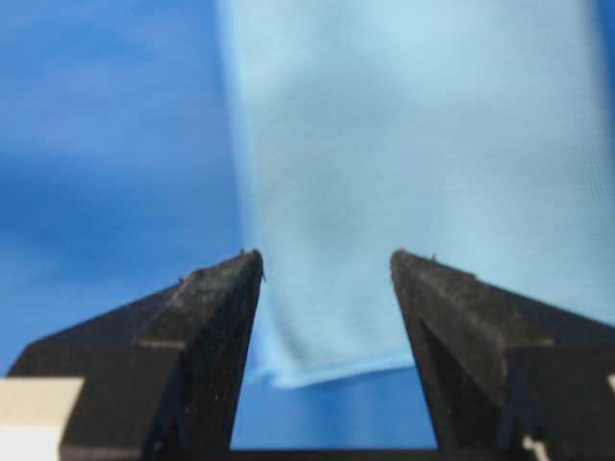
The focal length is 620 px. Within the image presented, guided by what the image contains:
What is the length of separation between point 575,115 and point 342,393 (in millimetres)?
135

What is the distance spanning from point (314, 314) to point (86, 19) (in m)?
0.18

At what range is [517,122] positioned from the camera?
0.770 feet

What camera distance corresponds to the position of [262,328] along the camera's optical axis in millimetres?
251

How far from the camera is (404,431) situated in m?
0.23

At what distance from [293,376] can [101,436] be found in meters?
0.18

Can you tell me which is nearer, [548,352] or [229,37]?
[548,352]

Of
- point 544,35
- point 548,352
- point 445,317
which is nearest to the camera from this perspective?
point 548,352

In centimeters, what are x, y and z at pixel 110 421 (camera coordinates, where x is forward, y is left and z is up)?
(7.2, 2.2, -2.1)

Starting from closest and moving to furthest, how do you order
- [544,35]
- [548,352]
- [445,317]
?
1. [548,352]
2. [445,317]
3. [544,35]

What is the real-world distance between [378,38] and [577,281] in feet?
0.40

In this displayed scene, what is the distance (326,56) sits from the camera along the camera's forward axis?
0.857 feet

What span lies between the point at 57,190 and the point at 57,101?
4.4 centimetres

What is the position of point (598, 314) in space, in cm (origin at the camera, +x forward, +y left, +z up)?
(21.9, -10.3, -2.6)

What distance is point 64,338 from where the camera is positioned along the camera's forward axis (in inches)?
3.47

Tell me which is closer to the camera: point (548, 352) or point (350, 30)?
point (548, 352)

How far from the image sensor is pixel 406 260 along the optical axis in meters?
0.14

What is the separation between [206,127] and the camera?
10.72 inches

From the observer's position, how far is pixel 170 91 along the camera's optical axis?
28.0cm

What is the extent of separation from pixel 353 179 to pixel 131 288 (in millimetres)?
107

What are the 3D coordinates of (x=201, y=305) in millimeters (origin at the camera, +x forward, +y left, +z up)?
(106, 17, -11)

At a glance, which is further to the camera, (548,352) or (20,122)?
(20,122)

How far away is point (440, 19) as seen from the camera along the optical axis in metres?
0.24
